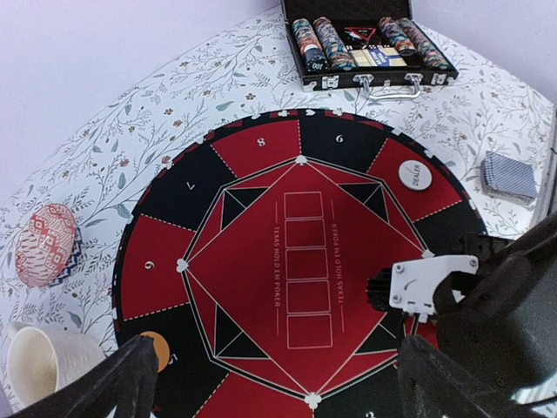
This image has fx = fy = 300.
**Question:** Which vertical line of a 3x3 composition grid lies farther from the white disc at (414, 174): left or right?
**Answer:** Left.

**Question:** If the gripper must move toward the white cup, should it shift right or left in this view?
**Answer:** Left.

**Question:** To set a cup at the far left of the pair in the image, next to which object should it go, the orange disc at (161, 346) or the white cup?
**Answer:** The white cup.

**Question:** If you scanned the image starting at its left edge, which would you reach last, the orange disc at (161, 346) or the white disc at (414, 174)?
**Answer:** The white disc.

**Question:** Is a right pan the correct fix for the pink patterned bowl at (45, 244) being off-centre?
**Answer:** No.

